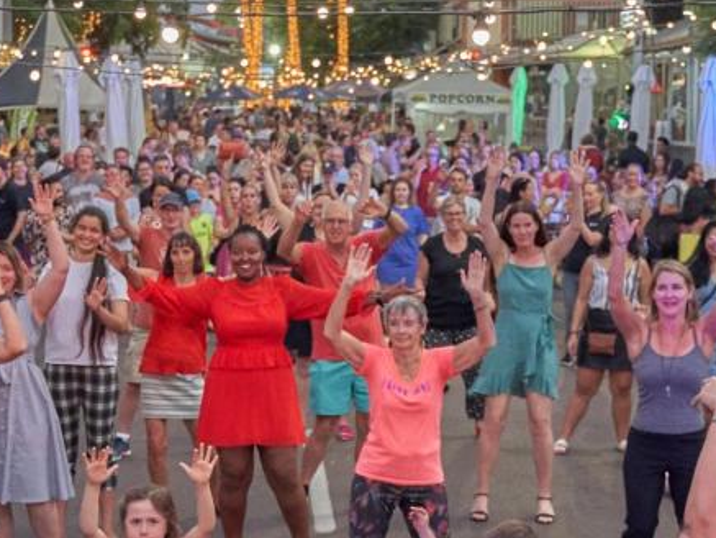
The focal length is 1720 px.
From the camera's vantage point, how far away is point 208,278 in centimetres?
863

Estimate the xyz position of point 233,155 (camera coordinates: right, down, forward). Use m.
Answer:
(-2.13, -1.94, 29.29)

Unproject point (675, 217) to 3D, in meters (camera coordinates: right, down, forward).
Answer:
(2.83, -0.46, 15.83)

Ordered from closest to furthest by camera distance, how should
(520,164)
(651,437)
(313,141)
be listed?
(651,437), (520,164), (313,141)

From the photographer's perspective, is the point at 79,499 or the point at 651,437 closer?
the point at 651,437

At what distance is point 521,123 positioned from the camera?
36.5 meters

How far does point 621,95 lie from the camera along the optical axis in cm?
4285

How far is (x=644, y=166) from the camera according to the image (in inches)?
857

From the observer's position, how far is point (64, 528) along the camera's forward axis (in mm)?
9520

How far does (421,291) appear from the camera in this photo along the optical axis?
1063 cm

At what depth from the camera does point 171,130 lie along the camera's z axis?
44.6 metres

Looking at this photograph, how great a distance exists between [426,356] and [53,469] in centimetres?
196

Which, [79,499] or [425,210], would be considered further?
[425,210]

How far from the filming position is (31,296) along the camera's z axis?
814cm

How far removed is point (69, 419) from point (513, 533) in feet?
12.5

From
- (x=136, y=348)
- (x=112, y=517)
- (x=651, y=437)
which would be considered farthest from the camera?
(x=136, y=348)

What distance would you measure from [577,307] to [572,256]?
4.65m

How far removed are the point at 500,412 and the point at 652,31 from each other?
2603cm

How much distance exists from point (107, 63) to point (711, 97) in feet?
66.5

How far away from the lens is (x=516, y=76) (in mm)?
35459

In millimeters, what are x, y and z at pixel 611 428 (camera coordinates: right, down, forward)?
(1800, 1145, 12527)

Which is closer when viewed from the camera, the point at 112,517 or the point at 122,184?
the point at 112,517

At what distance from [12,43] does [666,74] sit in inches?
973
